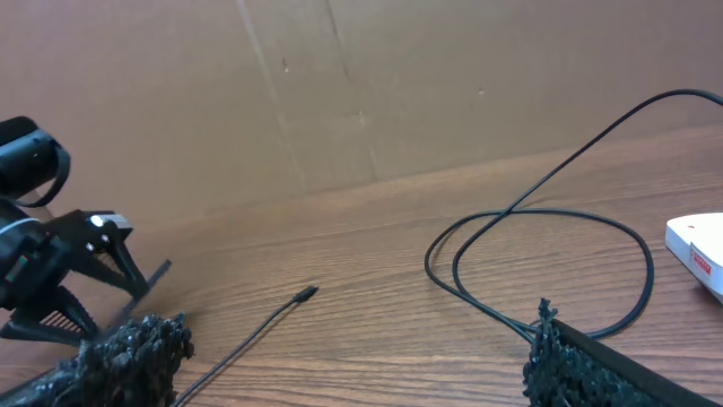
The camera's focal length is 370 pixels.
Figure out the depth difference between point column 188, row 187 and the closer point column 201, row 379
=> Depth difference is 41.7 centimetres.
Less than 90 centimetres between the lens and point column 547, row 226? True or false?
=> true
For this image, determine the depth of point column 461, row 88.
=> Looks like 56.0 centimetres.
distance from camera to point column 588, row 269?
=> Its depth is about 33.5 centimetres.
